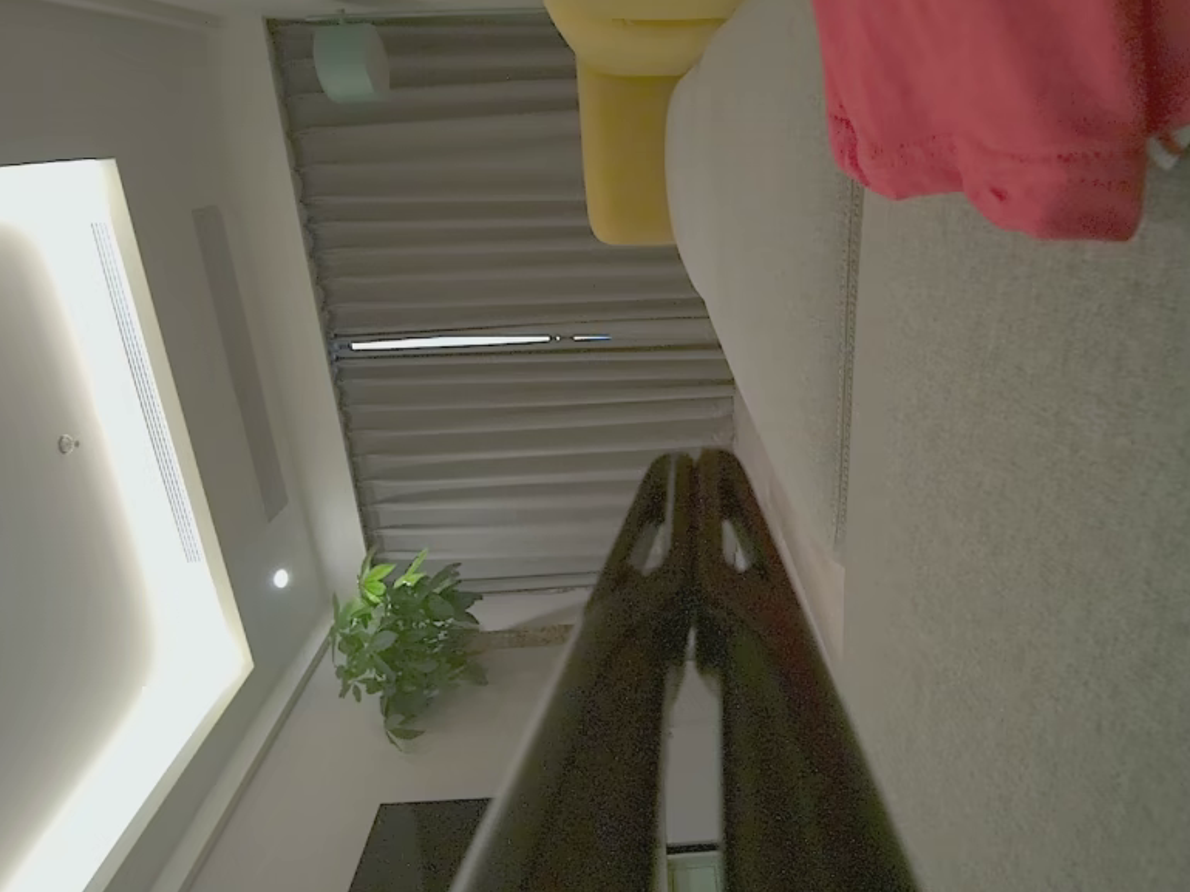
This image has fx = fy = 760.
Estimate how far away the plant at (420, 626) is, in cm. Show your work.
Actual size: about 78.1 cm
Opposite edges: (340, 692), (466, 590)
Size in pixels = sqrt((466 - 340)^2 + (692 - 590)^2) = 162 px
Depth = focal length * actual size / size in pixels = 760 * 78.1 / 162 = 366.4 cm
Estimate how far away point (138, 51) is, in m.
2.783
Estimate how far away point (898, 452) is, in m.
0.314
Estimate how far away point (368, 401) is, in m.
3.904
